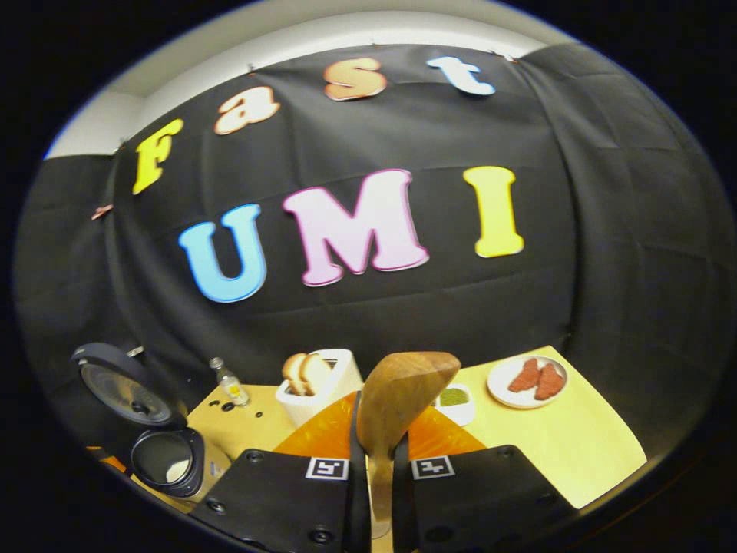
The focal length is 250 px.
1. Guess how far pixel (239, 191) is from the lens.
I'd estimate 66.4 cm.
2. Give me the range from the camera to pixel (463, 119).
Roughly 64.1 cm from the viewpoint.
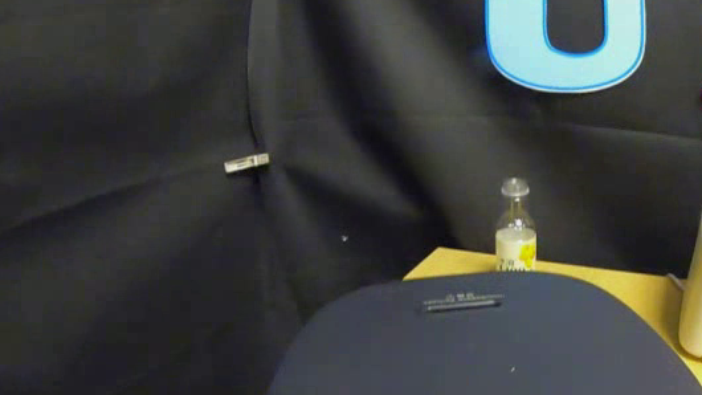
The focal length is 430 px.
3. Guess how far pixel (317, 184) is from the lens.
I'd estimate 90.2 cm.
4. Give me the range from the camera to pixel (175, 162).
Roughly 77.3 cm from the viewpoint.
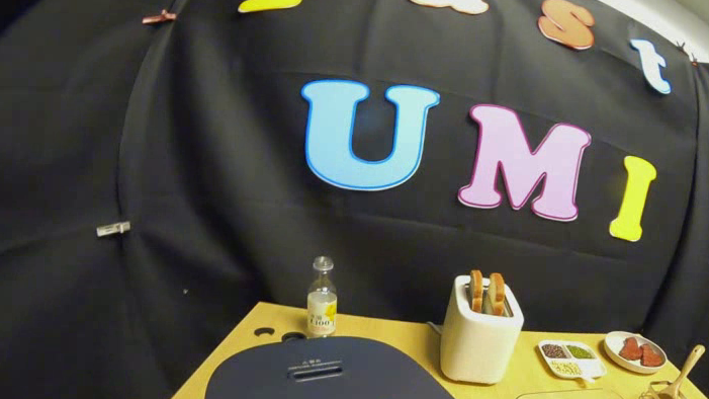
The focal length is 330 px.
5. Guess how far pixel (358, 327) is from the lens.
I'd estimate 67.4 cm.
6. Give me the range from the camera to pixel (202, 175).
Roughly 76.0 cm from the viewpoint.
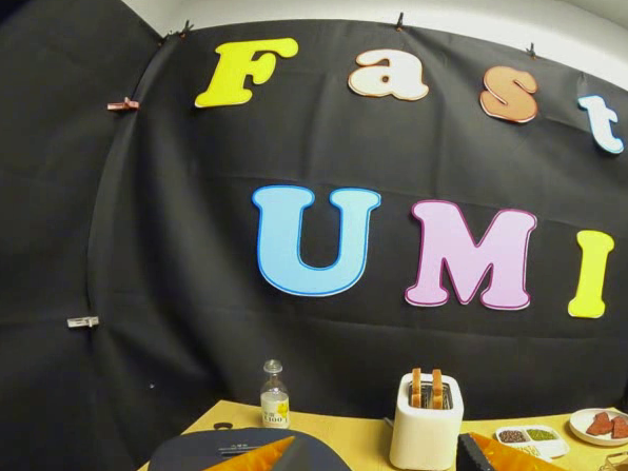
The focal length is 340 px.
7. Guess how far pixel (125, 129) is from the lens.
I'd estimate 91.1 cm.
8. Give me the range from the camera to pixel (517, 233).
Roughly 76.2 cm from the viewpoint.
